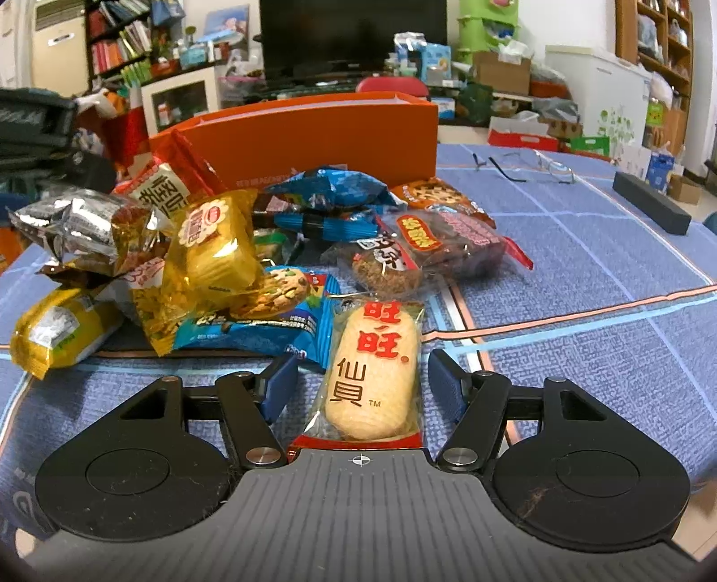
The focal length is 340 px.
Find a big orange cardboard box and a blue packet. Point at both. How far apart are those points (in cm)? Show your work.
Big orange cardboard box: at (382, 134), depth ≈ 29.3 cm
Blue packet: at (325, 189), depth ≈ 21.5 cm
Difference in the image plane ≈ 8.7 cm
Depth difference = 29.3 − 21.5 = 7.8 cm
Straight-line distance = √(difference in the image plane² + depth difference²) = √(8.7² + 7.8²) = 11.7 cm
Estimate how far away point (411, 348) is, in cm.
15.1
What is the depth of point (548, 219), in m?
0.313
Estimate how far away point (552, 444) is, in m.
0.056
